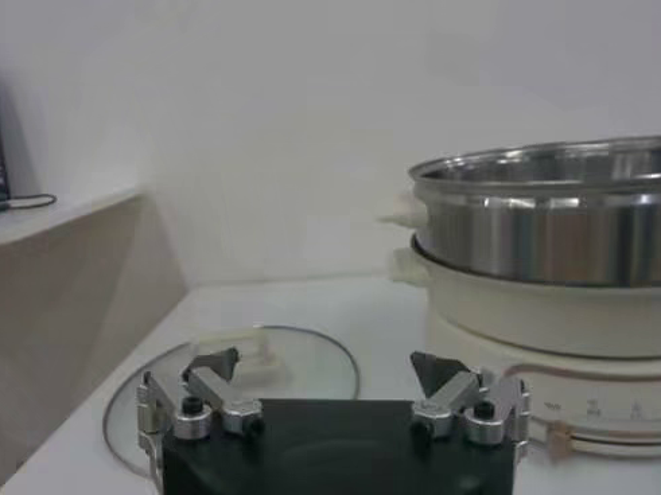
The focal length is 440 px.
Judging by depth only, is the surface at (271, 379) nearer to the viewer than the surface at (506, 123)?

yes

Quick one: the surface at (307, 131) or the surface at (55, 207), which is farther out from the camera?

the surface at (307, 131)

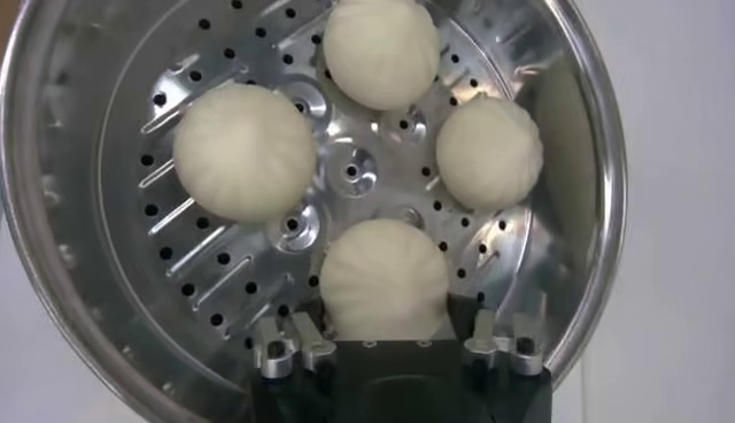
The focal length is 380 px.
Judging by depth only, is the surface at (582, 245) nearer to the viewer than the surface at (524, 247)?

yes

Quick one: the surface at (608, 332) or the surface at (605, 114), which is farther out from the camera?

the surface at (608, 332)

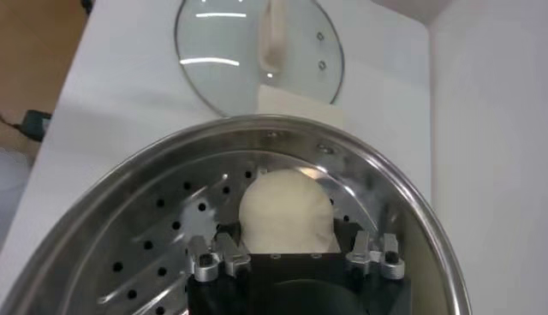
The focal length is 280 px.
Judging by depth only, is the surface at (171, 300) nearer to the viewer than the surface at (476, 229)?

yes

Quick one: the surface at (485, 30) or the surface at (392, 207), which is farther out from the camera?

the surface at (485, 30)

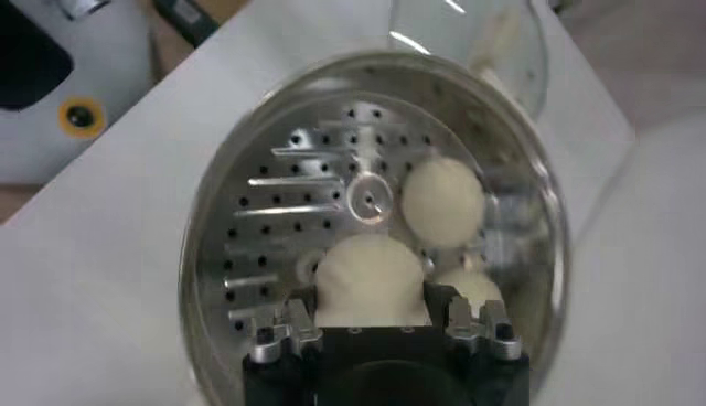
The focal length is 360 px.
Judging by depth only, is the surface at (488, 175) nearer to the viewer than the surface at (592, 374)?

yes

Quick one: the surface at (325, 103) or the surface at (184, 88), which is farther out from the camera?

the surface at (184, 88)

